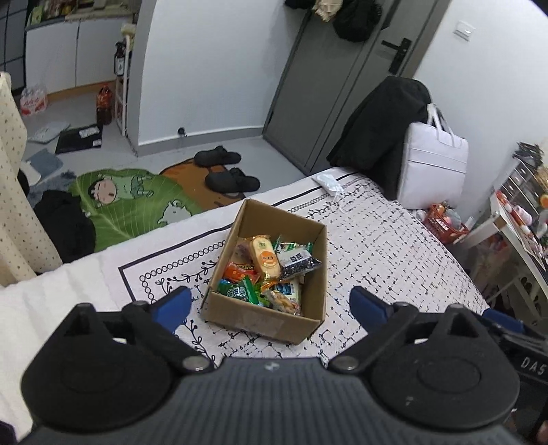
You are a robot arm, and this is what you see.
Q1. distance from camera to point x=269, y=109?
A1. About 166.1 centimetres.

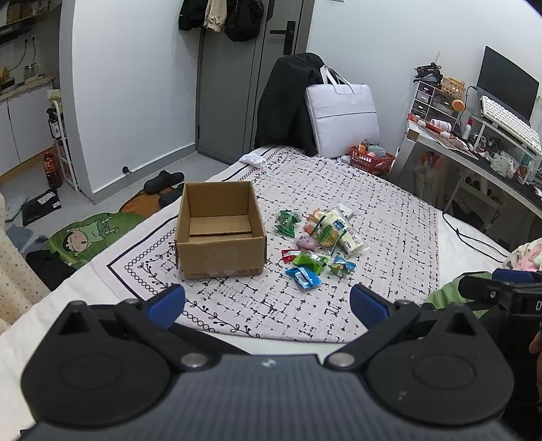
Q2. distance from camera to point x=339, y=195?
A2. About 73.4 centimetres.

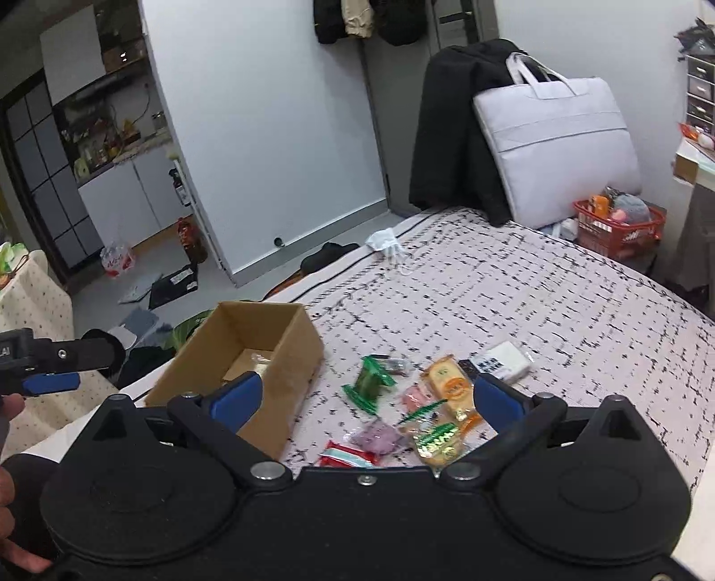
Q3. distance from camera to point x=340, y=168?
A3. About 157.0 centimetres.

